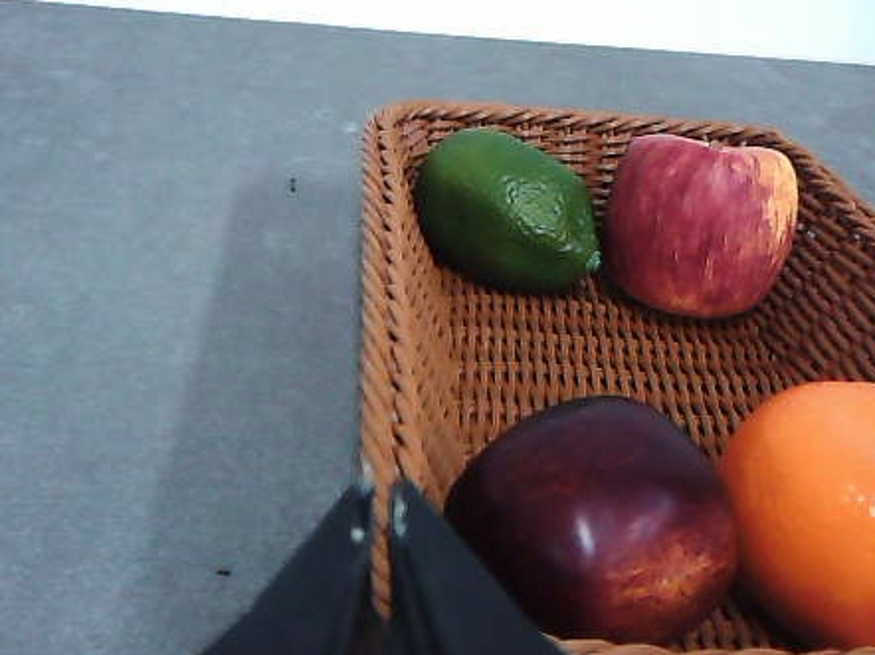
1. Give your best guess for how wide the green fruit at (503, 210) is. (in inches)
3 inches
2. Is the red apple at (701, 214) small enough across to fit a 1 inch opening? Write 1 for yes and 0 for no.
0
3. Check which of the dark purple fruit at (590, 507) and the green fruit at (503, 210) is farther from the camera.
The green fruit
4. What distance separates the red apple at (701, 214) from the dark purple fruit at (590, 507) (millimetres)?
167 millimetres
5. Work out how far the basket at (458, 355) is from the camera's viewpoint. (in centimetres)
33 centimetres
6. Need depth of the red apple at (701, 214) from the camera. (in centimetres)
33 centimetres
